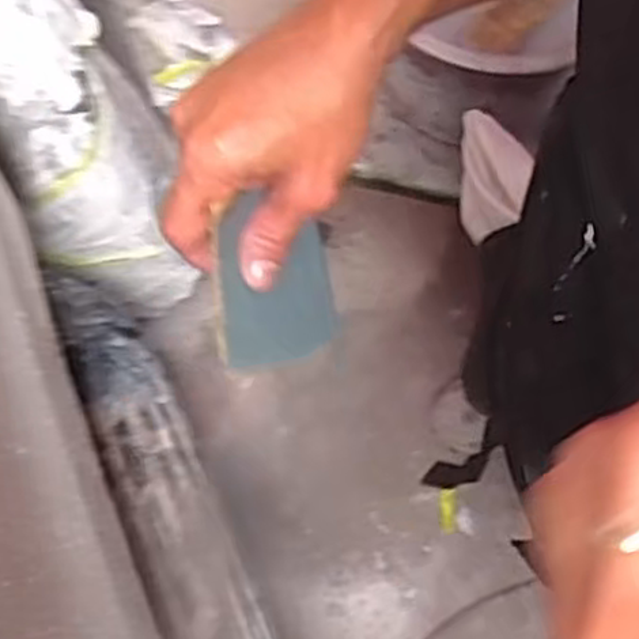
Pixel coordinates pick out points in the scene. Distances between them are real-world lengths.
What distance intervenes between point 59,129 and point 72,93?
37 mm

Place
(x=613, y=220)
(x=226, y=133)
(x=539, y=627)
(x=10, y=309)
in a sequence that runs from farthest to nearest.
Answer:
(x=539, y=627) > (x=10, y=309) > (x=226, y=133) > (x=613, y=220)

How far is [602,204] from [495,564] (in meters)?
1.094

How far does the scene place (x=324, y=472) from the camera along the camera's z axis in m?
1.412

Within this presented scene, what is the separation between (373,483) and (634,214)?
114.1cm

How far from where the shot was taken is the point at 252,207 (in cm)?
44.9

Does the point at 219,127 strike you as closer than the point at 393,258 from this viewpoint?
Yes

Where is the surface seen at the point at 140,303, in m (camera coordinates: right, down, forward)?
(-0.236, -0.020, 1.317)

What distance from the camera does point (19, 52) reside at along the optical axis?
904 mm

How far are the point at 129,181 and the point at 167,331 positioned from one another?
40.6cm

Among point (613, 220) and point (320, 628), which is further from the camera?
point (320, 628)

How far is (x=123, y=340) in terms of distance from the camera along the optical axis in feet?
3.267

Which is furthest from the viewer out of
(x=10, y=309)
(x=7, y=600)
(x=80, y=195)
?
(x=80, y=195)

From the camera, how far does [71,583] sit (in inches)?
24.51

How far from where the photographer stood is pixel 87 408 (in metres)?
0.987

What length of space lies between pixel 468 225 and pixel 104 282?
0.619m

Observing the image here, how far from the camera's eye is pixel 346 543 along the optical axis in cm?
137.8

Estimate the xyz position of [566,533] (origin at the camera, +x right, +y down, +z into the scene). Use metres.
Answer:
(0.055, 0.048, 0.206)

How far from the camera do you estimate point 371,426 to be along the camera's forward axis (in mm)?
1429

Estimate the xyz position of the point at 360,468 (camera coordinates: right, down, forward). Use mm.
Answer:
(63, 222, 1417)

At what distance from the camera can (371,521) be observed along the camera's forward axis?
1.378 m

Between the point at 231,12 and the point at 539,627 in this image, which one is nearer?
the point at 539,627

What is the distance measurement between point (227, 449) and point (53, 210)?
0.517 meters
